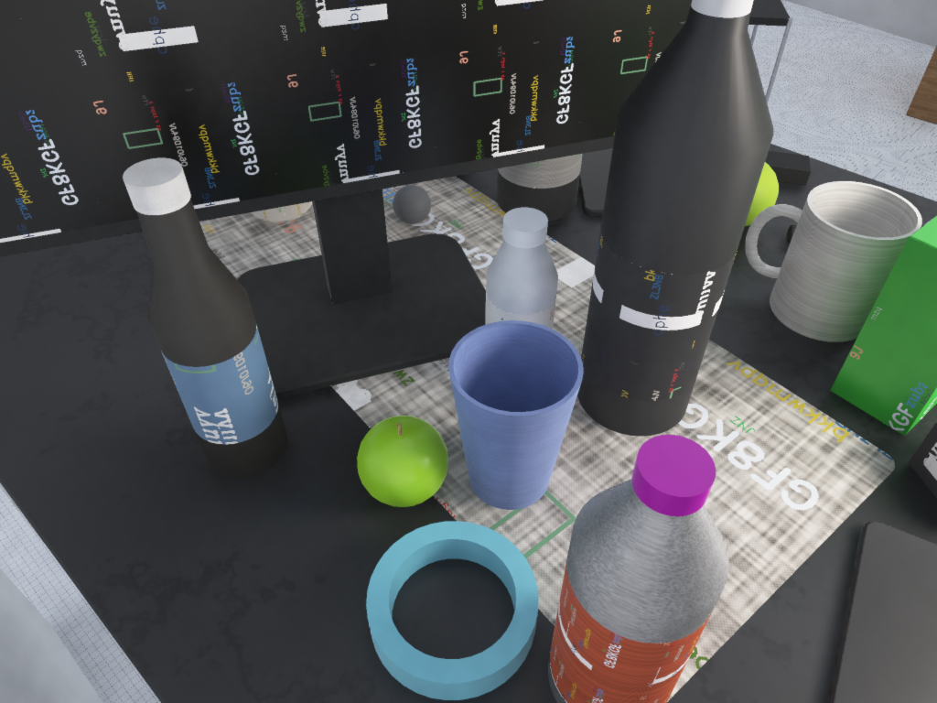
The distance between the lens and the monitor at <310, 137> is 52 centimeters.
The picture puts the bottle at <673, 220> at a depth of 41 centimeters.
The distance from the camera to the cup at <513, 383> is 50 centimeters.
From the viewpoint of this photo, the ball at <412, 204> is 72 centimeters away.
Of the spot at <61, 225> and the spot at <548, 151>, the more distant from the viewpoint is the spot at <548, 151>.
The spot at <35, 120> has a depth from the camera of 45 centimeters.
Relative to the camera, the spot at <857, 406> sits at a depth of 56 centimeters.
